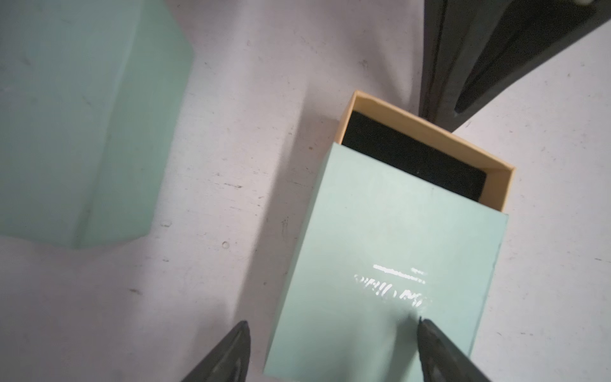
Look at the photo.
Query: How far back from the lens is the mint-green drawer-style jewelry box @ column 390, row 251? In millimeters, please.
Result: 92 millimeters
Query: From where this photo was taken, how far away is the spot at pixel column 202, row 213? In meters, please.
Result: 0.109 meters
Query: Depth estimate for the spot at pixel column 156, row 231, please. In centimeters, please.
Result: 10.5 centimeters
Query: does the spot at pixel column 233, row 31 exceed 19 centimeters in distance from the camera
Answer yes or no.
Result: no
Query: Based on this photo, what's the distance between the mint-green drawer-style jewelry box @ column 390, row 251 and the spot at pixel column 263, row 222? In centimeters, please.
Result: 6.4 centimeters
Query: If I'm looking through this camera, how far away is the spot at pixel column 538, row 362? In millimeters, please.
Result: 149 millimeters
